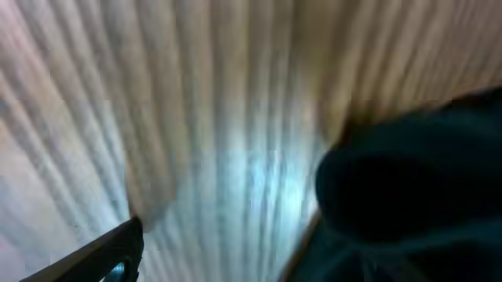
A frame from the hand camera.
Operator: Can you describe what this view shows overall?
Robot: It is a blurry close-up of a brown, wood-like surface with light and dark lines and a pale, bluish sheen in the middle. A dark, soft-looking item that may be cloth fills the lower right. A black shape, probably part of the gripper, pokes in at the lower left.
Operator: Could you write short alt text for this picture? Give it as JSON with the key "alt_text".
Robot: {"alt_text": "Blurry close-up of a brown, lined surface with a pale sheen, with a dark, soft-looking item at the right and a black shape at the lower left."}
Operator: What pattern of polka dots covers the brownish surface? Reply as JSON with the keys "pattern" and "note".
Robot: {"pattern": "stripes", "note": "The brownish surface has lines running along it, not polka dots."}
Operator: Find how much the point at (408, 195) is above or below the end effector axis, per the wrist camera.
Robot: Estimate: 2.5 cm up.
